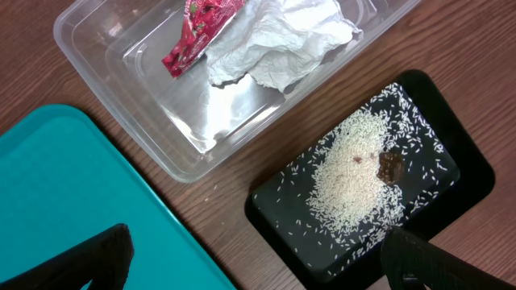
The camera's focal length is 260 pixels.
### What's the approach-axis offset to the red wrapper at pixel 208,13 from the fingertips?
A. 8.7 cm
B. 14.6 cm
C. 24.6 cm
C.

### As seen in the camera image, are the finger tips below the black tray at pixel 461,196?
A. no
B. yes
B.

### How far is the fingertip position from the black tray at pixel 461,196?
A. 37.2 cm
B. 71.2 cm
A.

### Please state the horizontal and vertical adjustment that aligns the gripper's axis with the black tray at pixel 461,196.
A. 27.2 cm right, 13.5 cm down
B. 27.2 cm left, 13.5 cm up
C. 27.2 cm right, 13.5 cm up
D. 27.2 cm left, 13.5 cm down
A.

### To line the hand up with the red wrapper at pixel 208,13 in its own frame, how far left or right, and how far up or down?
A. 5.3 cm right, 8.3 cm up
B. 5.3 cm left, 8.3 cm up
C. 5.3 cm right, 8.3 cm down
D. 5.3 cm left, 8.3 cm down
B.

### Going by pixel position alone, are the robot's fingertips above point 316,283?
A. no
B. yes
B.

